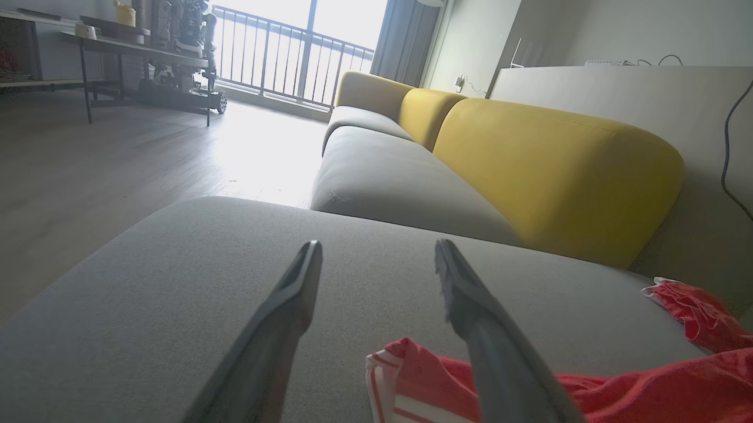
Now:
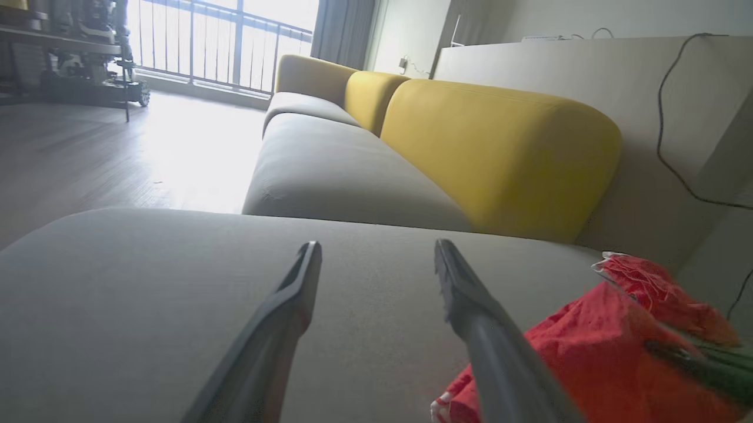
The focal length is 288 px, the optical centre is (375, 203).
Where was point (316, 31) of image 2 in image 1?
[377, 50]
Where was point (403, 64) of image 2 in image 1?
[460, 83]
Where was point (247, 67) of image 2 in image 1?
[311, 82]
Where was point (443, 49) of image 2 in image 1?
[502, 70]
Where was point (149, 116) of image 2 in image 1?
[225, 122]
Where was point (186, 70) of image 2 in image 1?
[258, 83]
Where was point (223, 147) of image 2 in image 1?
[287, 154]
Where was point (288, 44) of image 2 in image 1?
[350, 61]
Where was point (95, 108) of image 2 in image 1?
[181, 113]
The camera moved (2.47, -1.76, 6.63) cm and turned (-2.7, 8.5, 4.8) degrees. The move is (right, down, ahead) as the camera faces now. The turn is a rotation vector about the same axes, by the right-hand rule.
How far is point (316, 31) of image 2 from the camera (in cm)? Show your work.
Same point in image 1: (377, 50)
Lens distortion: small
With the camera's turn undone = (377, 50) rotated by (2.7, -8.5, -4.8) degrees = (320, 32)
Parallax in x = 320 - 316 = 4 px, too small to triangulate
Estimated depth ≈ 303.4 cm
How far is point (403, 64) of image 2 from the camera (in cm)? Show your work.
Same point in image 1: (460, 83)
Lens distortion: small
With the camera's turn undone = (460, 83) rotated by (2.7, -8.5, -4.8) degrees = (406, 66)
Parallax in x = 406 - 403 = 3 px, too small to triangulate
Estimated depth ≈ 216.3 cm
